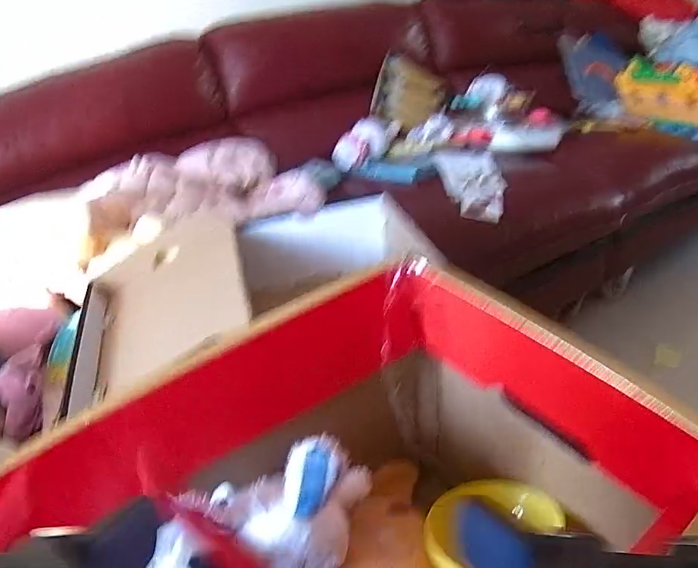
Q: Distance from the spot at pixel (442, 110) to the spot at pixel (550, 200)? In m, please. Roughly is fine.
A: About 0.5m.
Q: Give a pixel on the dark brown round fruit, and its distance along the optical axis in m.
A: No dark brown round fruit in this image.
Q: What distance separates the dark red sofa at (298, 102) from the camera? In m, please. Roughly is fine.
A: About 1.5m.
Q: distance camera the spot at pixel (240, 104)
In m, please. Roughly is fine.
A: About 1.5m.
